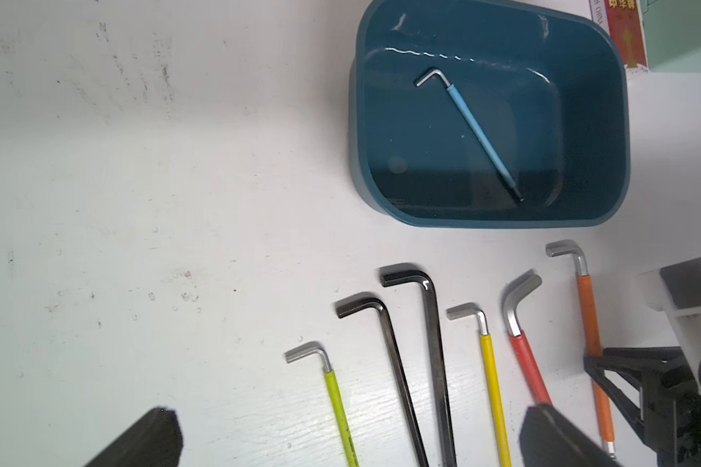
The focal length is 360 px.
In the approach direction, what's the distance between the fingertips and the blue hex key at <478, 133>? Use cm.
27.1 centimetres.
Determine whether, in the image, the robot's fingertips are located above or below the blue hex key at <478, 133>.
Below.
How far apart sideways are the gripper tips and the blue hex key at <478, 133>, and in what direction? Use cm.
11.6 centimetres to the right.
